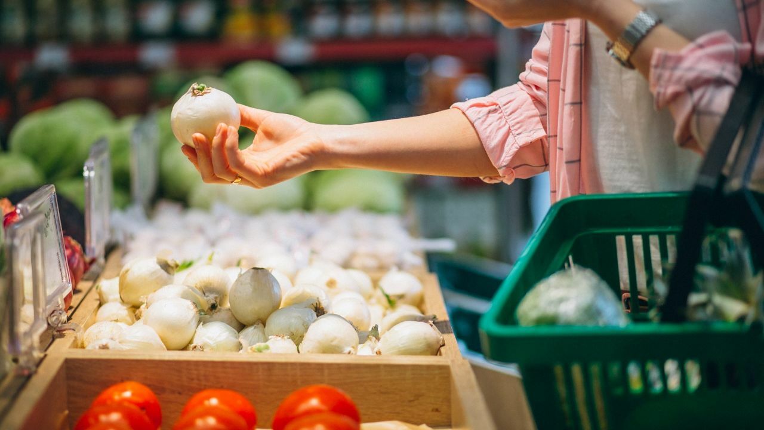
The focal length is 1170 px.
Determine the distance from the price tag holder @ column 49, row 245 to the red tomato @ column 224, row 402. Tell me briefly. Around 0.32 m.
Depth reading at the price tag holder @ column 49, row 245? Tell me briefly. 1.37 m.
